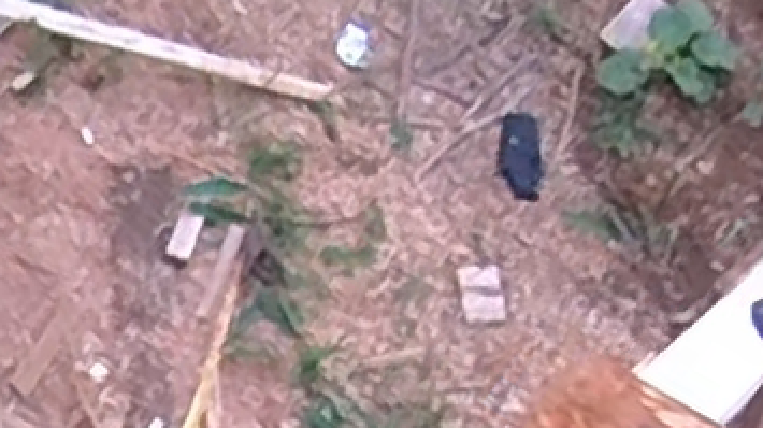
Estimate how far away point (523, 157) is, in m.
1.83
